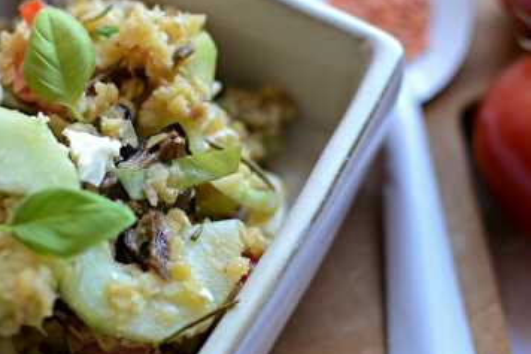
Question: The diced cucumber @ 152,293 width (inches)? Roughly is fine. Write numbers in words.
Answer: One inch.

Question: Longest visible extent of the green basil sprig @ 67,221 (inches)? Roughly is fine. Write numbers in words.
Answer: One inch.

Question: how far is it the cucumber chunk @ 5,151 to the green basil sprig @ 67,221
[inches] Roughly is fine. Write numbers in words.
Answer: One inch.

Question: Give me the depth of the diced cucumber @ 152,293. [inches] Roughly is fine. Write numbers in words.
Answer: Thirteen inches.

